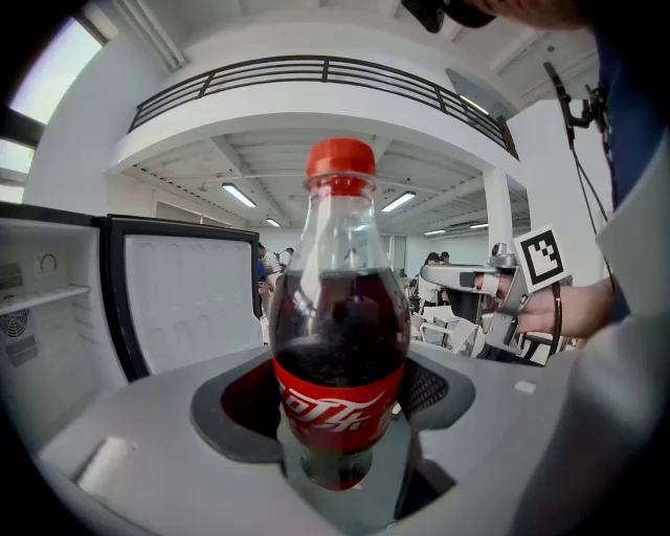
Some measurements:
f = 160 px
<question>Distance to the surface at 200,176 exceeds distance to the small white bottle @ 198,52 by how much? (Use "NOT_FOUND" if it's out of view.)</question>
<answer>NOT_FOUND</answer>
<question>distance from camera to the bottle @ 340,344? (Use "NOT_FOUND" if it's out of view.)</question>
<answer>roughly 0.06 m</answer>
